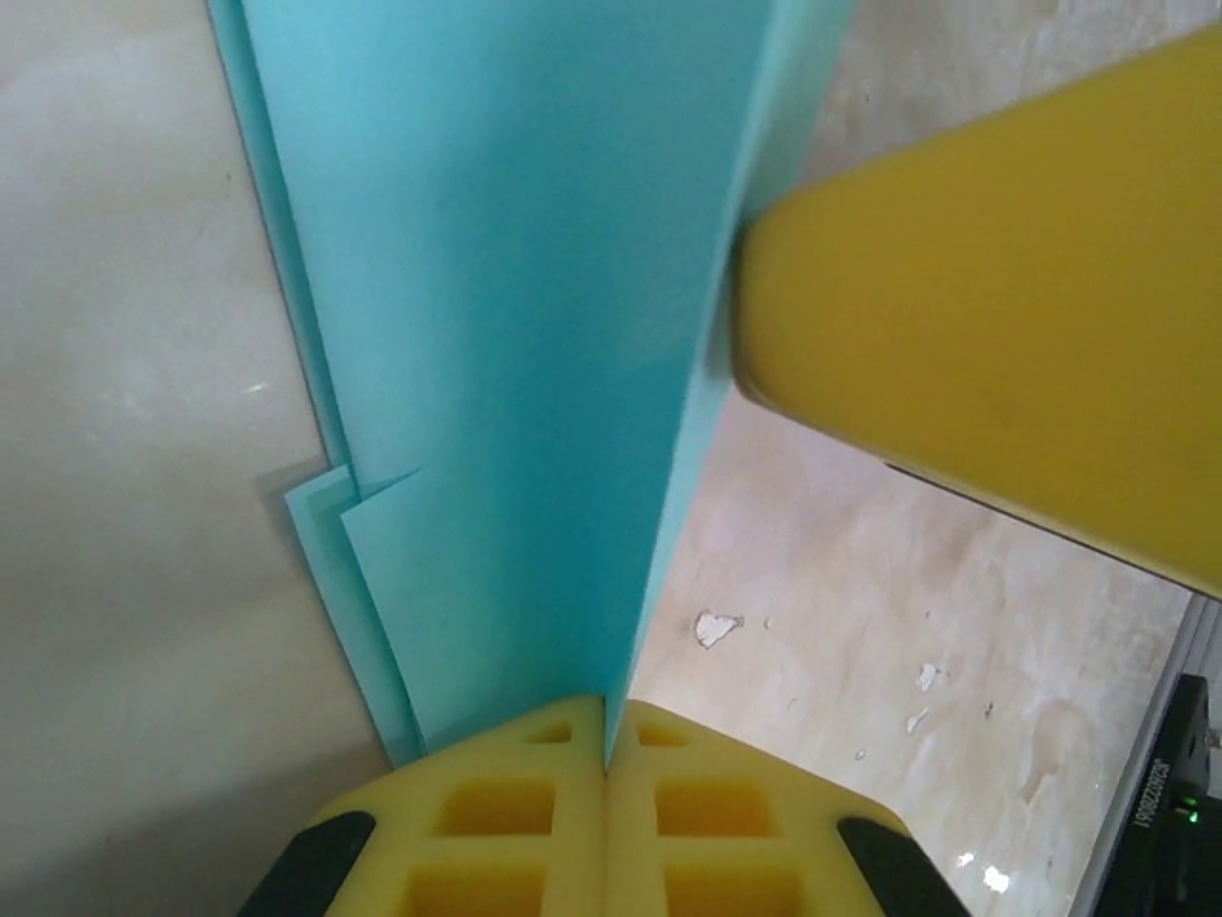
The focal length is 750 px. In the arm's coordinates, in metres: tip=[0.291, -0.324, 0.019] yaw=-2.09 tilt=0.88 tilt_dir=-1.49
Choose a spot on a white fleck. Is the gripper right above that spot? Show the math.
White fleck: pixel (715, 629)
Where the gripper would land: (577, 729)
Gap right in the image ≈ 0.027 m
Gap up in the image ≈ 0.009 m
Image right, in the arm's axes = (cos(yaw), sin(yaw)) = (cos(-2.09), sin(-2.09)) = (-0.496, -0.868)
Image up, in the arm's axes = (-sin(yaw), cos(yaw)) = (0.868, -0.496)
Move = gap right × image right + gap up × image up = 0.027 × (-0.496, -0.868) + 0.009 × (0.868, -0.496) = (-0.006, -0.028) m
Goal = tip + move = (0.291, -0.324) + (-0.006, -0.028) = (0.285, -0.352) m
Distance to move = √((-0.006)² + (-0.028)²) = 0.029 m
Lined up (within 0.02 m)? 0.029 ≥ 0.02, so no
